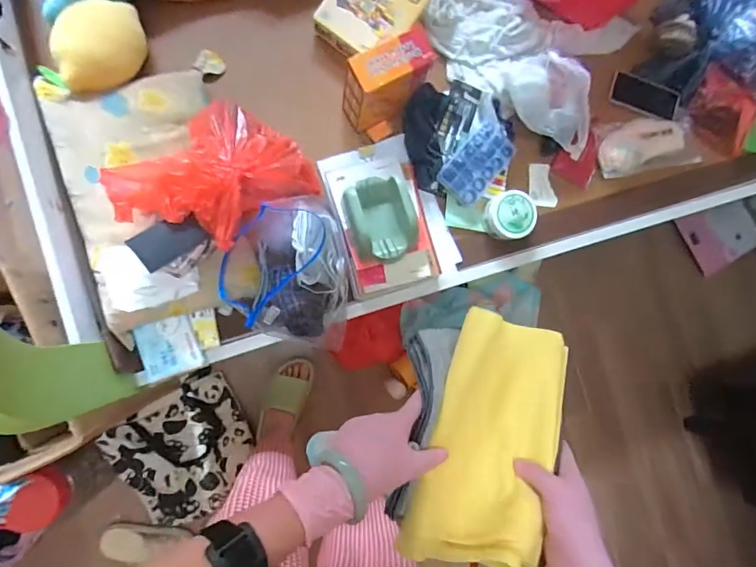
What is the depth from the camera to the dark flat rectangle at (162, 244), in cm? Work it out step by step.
Edges: (137, 258), (197, 221)
Real span across the view ≈ 11.3 cm
Span in the image = sqrt((197 - 137)^2 + (258 - 221)^2) = 70 px
Focal length ≈ 420 px
Distance from the camera = focal length * real span / span in the image = 420 * 11.3 / 70 = 67.8 cm
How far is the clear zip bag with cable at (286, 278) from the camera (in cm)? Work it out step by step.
Edges: (297, 197), (296, 339)
Real span across the view ≈ 25.3 cm
Span in the image = sqrt((297 - 296)^2 + (339 - 197)^2) = 142 px
Distance from the camera = focal length * real span / span in the image = 420 * 25.3 / 142 = 74.8 cm
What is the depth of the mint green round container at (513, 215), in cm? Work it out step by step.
Edges: (483, 215), (537, 215)
Real span across the view ≈ 11.3 cm
Span in the image = 537 - 483 = 54 px
Distance from the camera = focal length * real span / span in the image = 420 * 11.3 / 54 = 87.9 cm
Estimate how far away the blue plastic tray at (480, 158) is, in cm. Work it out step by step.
Edges: (504, 128), (447, 194)
Real span across the view ≈ 18.2 cm
Span in the image = sqrt((504 - 447)^2 + (194 - 128)^2) = 87 px
Distance from the camera = focal length * real span / span in the image = 420 * 18.2 / 87 = 87.9 cm
